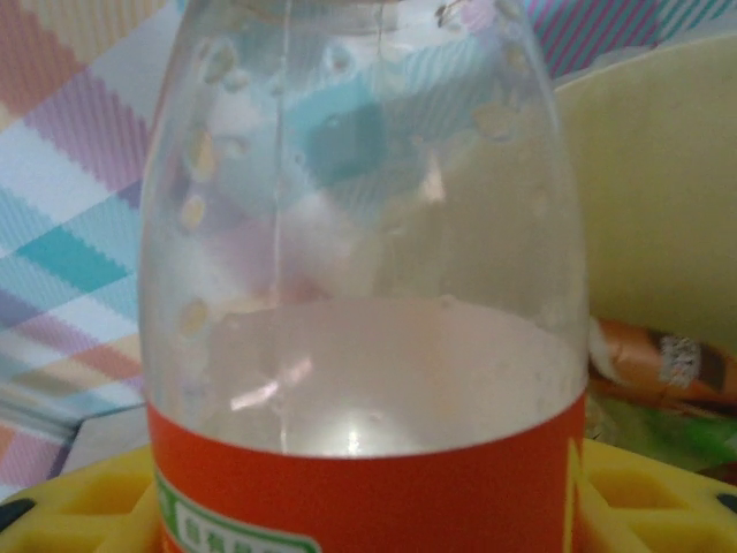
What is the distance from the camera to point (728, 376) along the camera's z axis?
0.300 metres

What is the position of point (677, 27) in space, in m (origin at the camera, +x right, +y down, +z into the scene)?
(0.198, -0.158, 0.283)

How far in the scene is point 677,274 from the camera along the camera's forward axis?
30.4 centimetres

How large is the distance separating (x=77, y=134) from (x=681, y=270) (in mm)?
463

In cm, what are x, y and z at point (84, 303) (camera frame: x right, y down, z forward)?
(-34.8, 3.2, 56.1)

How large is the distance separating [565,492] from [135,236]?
0.479m

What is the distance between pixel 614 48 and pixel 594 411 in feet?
0.789

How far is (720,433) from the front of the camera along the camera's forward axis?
31.1cm

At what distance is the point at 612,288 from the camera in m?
0.331

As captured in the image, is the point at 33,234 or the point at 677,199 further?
the point at 33,234

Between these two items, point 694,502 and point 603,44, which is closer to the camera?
point 694,502

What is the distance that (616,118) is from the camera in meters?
0.234

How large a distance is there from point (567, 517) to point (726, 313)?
0.327 meters

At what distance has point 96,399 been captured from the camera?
0.795 m

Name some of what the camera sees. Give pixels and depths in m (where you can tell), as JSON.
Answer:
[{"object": "red-orange label", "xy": [369, 498]}, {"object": "bin", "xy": [655, 197], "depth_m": 0.266}]

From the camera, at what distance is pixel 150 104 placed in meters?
0.338

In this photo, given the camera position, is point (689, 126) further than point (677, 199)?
No

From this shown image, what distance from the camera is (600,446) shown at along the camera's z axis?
0.254 feet
